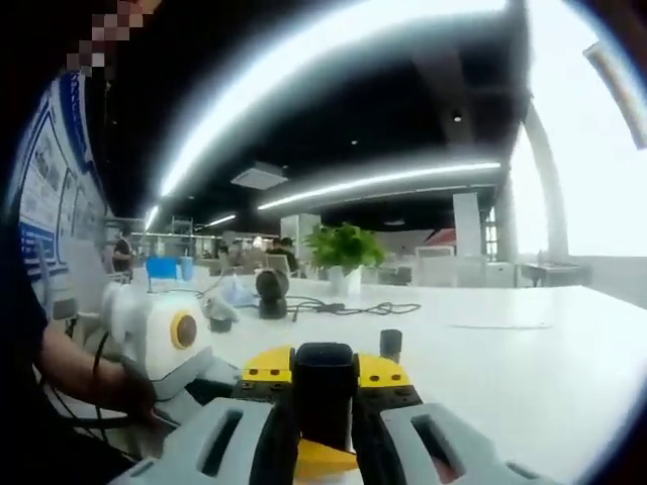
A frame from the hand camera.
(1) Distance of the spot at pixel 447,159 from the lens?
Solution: 3033 mm
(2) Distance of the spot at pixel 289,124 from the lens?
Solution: 2437 mm
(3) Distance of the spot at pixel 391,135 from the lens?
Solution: 2649 mm
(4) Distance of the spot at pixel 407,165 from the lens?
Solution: 3393 mm
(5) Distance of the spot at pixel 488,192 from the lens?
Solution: 3844 mm
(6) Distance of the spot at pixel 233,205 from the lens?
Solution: 4979 mm
